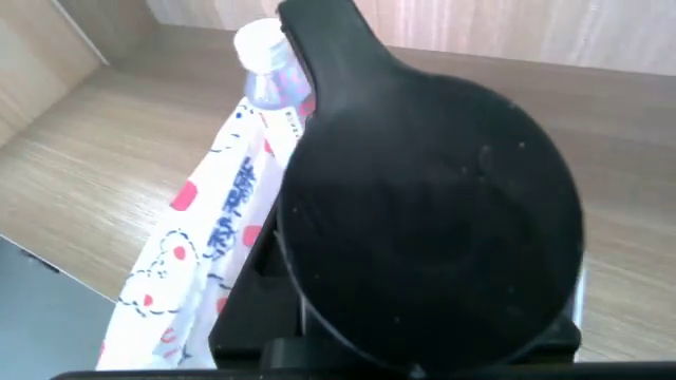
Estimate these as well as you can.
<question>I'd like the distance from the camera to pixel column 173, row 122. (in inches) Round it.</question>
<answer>approx. 20 inches</answer>
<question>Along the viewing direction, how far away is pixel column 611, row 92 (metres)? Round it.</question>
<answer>approx. 0.40 metres</answer>
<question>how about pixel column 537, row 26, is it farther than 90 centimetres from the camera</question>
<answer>no</answer>
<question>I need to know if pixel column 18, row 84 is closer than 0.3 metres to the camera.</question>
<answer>no</answer>
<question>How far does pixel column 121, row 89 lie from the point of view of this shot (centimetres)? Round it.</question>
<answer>approx. 59 centimetres</answer>
